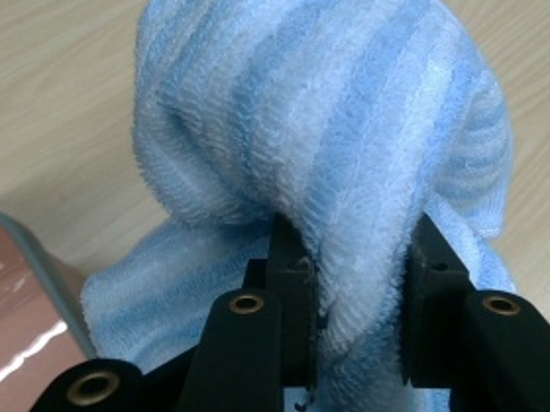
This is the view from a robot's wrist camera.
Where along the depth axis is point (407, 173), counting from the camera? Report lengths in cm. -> 8.2 cm.
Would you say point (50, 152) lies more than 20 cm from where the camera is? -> Yes.
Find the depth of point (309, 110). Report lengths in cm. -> 8.2 cm.
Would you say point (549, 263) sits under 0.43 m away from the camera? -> Yes.
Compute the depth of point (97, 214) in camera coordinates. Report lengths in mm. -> 299 mm.
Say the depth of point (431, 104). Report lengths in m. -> 0.084 m.
